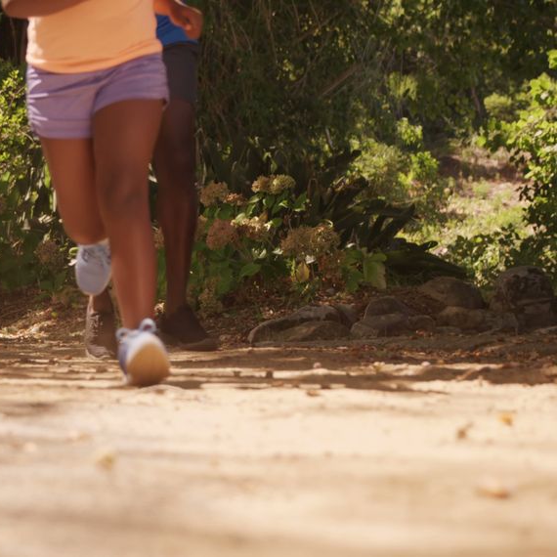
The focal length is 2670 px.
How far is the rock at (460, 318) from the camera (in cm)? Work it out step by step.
Endpoints: (437, 316), (490, 321)
Physical size ~ 26.5 cm
Apparent size = sqrt((490 - 437)**2 + (321 - 316)**2) = 53 px
Depth = focal length * physical size / apparent size = 2670 * 26.5 / 53 = 1335.0 cm
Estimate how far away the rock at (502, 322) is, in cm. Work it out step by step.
Endpoints: (487, 323), (520, 323)
Physical size ~ 16.5 cm
Apparent size = 520 - 487 = 33 px
Depth = focal length * physical size / apparent size = 2670 * 16.5 / 33 = 1335.0 cm
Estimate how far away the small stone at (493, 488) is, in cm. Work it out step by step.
Endpoints: (476, 485), (512, 494)
Physical size ~ 5.9 cm
Apparent size = sqrt((512 - 476)**2 + (494 - 485)**2) = 37 px
Depth = focal length * physical size / apparent size = 2670 * 5.9 / 37 = 425.8 cm
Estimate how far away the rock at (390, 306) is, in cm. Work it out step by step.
Endpoints: (363, 314), (411, 312)
Physical size ~ 23.9 cm
Apparent size = sqrt((411 - 363)**2 + (314 - 312)**2) = 48 px
Depth = focal length * physical size / apparent size = 2670 * 23.9 / 48 = 1329.4 cm
